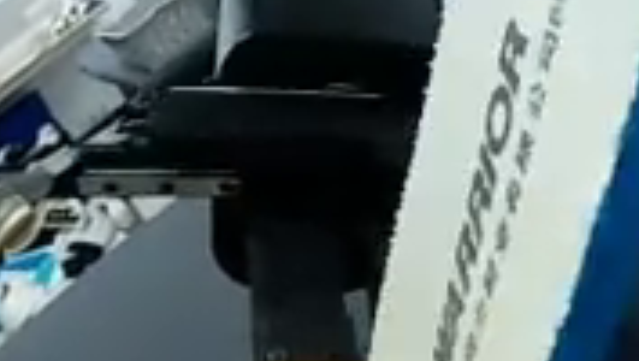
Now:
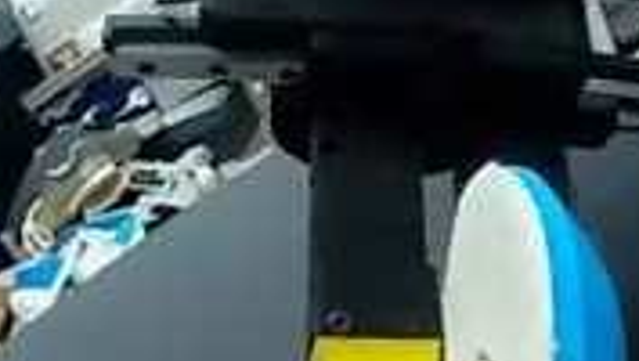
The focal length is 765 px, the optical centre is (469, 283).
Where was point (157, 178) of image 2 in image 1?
[71, 216]
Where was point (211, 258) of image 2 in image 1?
[128, 309]
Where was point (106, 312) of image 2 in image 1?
out of view
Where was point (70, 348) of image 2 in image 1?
out of view
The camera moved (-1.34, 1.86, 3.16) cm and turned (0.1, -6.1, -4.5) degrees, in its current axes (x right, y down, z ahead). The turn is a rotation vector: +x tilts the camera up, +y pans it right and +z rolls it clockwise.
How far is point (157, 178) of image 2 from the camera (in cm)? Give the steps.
Match in image 1: (71, 216)
Lens distortion: too large to triangulate
Depth by eye: about 127.8 cm
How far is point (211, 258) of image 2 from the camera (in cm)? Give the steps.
Match in image 1: (128, 309)
Lens distortion: too large to triangulate
Depth by eye: about 45.4 cm
